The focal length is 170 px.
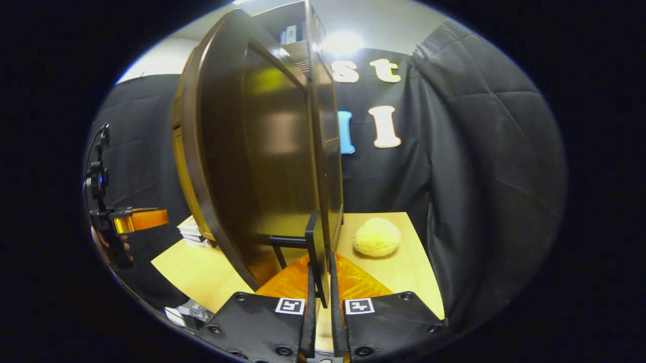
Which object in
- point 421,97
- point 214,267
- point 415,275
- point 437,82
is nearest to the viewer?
point 415,275

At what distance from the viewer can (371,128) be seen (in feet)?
2.81

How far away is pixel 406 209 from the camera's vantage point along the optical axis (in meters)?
0.92

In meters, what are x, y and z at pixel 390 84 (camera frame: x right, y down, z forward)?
(0.415, -0.689, 0.772)

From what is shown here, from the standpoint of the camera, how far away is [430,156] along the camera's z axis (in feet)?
2.43

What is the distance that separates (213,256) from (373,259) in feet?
2.14

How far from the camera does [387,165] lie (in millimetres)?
892

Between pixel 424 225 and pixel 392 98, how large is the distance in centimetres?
88.2

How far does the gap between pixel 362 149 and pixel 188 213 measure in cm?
123.7

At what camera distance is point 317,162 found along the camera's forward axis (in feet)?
0.96

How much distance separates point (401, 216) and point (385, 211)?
23.8 centimetres

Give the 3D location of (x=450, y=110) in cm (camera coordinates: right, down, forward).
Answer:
(62.7, -40.5, 54.0)

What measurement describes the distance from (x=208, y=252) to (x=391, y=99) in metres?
1.33

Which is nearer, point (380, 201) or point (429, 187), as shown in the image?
point (429, 187)

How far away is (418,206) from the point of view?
0.87 metres

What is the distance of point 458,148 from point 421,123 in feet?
1.02

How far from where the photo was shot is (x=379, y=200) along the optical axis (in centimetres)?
95.2

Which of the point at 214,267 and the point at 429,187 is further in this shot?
the point at 429,187

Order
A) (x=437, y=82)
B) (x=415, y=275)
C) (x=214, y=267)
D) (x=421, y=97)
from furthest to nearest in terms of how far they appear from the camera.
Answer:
(x=421, y=97), (x=437, y=82), (x=214, y=267), (x=415, y=275)

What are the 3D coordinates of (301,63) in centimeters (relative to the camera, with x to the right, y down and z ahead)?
(-4.5, -28.4, 25.4)

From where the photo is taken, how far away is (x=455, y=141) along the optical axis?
0.56m

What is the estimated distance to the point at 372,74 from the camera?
2.530 ft
